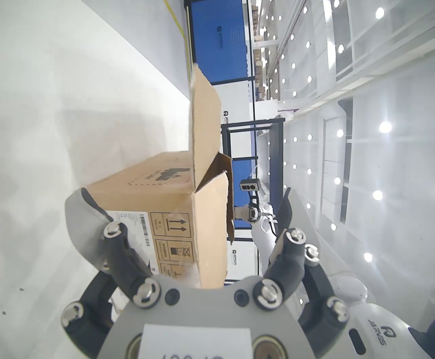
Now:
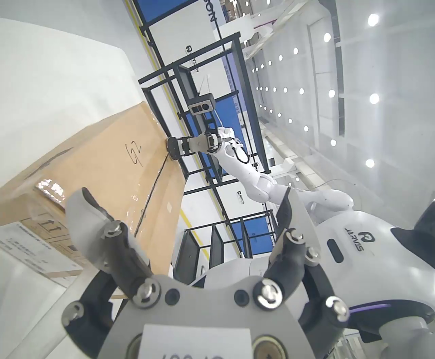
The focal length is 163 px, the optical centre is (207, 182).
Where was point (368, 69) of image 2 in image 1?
[374, 168]
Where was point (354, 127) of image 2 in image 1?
[356, 217]
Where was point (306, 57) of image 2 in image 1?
[318, 144]
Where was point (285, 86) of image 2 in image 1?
[295, 163]
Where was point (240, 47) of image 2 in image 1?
[280, 128]
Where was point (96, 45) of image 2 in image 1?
[178, 94]
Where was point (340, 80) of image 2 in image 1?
[347, 171]
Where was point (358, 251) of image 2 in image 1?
[381, 345]
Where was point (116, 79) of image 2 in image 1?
[182, 124]
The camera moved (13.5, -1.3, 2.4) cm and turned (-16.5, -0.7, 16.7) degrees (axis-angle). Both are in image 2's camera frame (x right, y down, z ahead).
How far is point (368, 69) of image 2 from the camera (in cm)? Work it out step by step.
Same point in image 1: (374, 168)
Lens distortion: too large to triangulate
Depth: about 311.8 cm
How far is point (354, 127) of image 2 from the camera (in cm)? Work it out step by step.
Same point in image 1: (356, 217)
Lens distortion: too large to triangulate
Depth: about 390.2 cm
